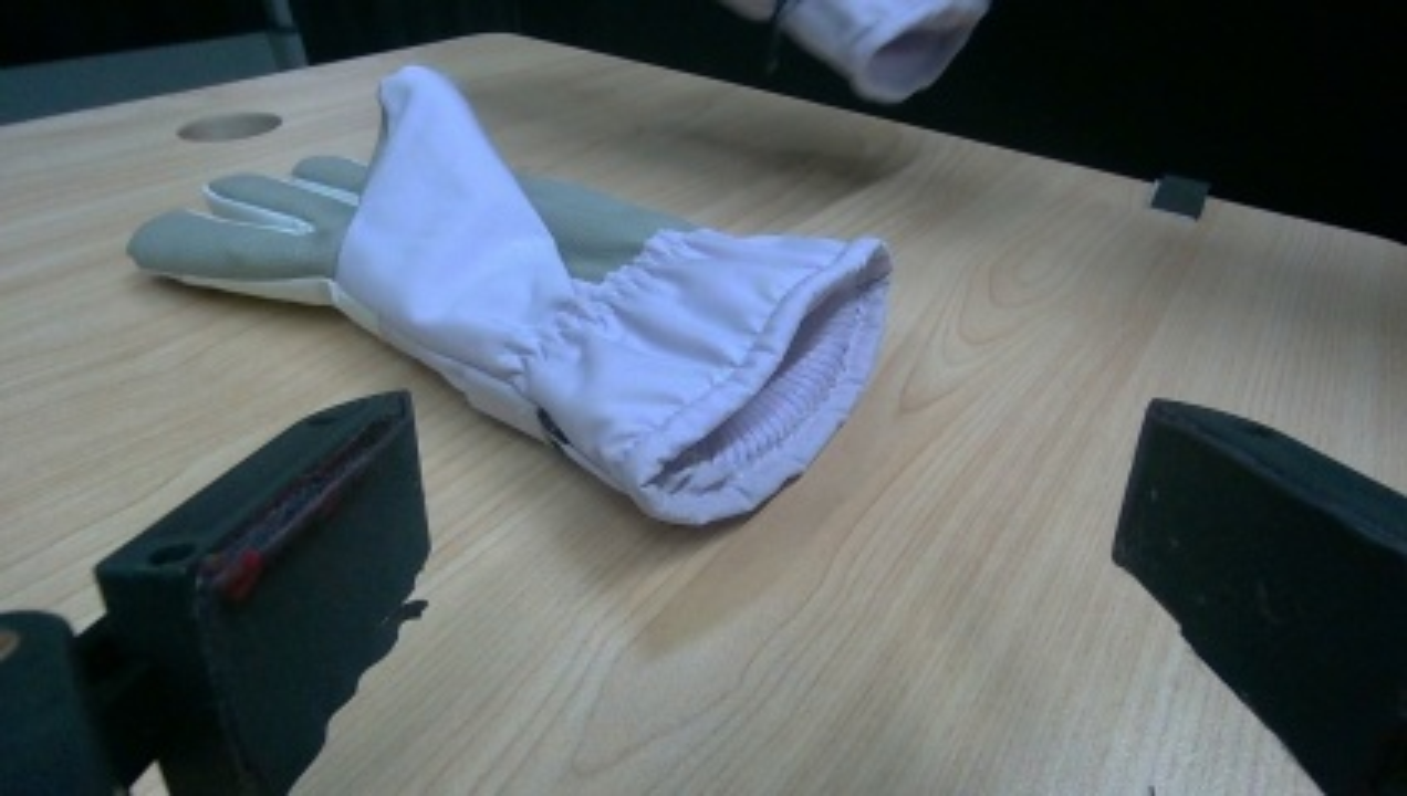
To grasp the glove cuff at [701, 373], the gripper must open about 71mm.
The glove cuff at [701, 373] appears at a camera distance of 163mm.
